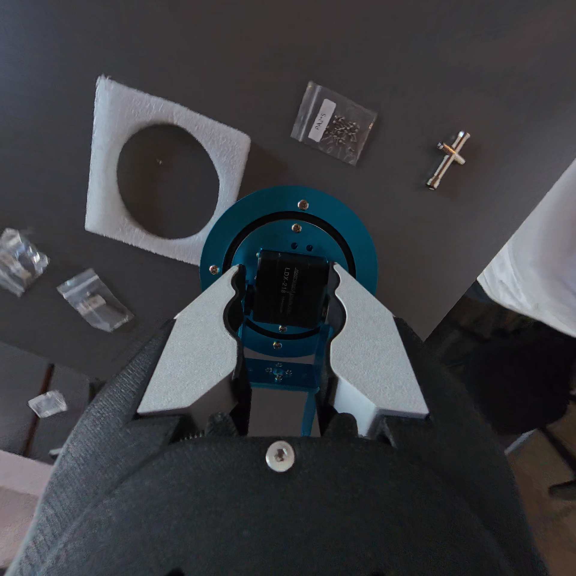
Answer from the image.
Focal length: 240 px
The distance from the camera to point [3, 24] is 18 centimeters.
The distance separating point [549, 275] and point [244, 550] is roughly 36 centimeters.
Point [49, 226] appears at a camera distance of 22 centimeters.
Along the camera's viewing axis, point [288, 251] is 15 centimeters out.
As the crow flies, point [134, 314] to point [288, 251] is 20 centimeters.
